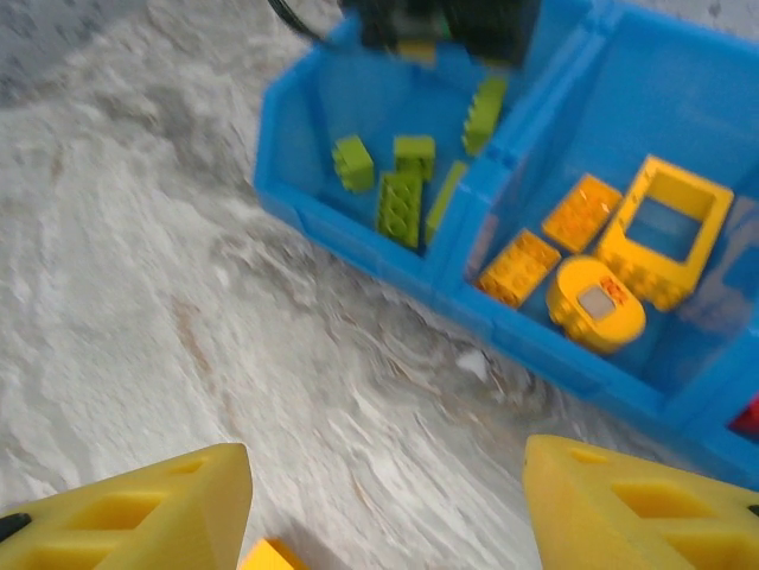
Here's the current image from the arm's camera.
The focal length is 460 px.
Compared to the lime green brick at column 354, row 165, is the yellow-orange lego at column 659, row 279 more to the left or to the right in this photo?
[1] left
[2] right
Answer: 2
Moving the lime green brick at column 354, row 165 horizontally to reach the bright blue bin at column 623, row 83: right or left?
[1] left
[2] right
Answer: 2
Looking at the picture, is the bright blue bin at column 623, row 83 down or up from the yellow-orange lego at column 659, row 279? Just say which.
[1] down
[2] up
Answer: 2
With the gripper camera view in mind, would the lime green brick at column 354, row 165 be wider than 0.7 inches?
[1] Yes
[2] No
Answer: 1
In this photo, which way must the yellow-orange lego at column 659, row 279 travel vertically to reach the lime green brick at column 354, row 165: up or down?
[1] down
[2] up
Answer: 2
